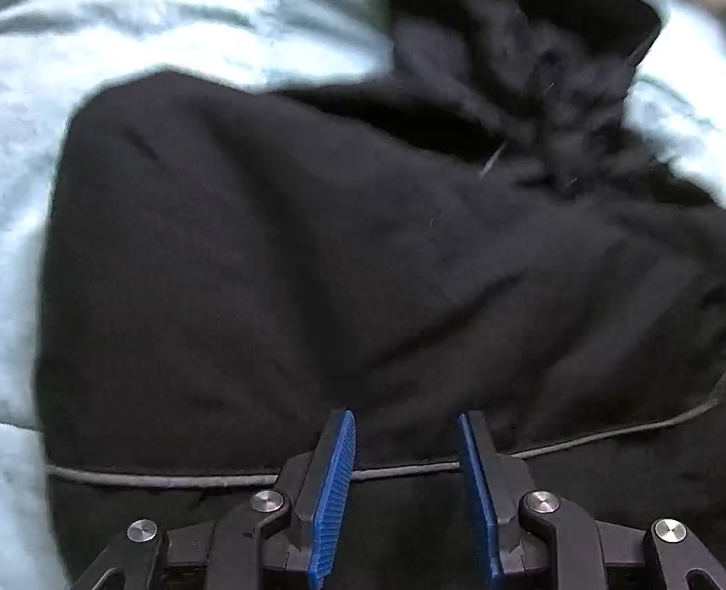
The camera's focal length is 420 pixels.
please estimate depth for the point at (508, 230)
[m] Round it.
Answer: The camera is 0.17 m from the point at (508, 230).
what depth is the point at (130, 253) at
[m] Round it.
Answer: Maybe 0.15 m.
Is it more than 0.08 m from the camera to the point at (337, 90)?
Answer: yep
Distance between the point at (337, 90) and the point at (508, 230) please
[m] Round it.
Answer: Best guess: 0.11 m.
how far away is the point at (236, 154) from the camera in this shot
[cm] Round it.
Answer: Maybe 16 cm.
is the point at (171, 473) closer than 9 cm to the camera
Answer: nope
